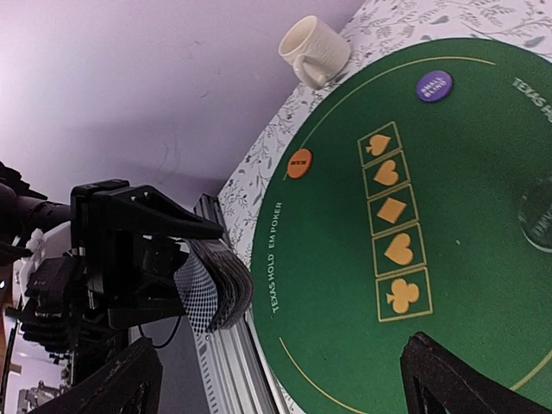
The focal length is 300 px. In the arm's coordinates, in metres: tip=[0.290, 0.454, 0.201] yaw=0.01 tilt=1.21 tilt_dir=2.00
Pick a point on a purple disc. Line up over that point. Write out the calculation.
Purple disc: at (434, 88)
Spot straight below the gripper: (445, 348)
Gap right in the picture: about 0.080 m (measured parallel to the ground, though from here the point appears left of the landing spot)
Gap up in the picture: about 0.262 m
Picture right, in the arm's axes = (cos(yaw), sin(yaw)) = (cos(0.01), sin(0.01)) = (1.000, 0.010)
Picture up, in the arm's axes = (-sin(yaw), cos(yaw)) = (-0.010, 1.000)
Move = gap right * picture right + gap up * picture up = 0.080 * (1.000, 0.010) + 0.262 * (-0.010, 1.000) = (0.077, 0.263) m
Target = tip + move = (0.290, 0.454) + (0.077, 0.263) = (0.367, 0.717) m
Length of the move = sqrt(0.077^2 + 0.263^2) = 0.274 m
Lined up before moving (within 0.02 m)? 0.274 >= 0.02, so no
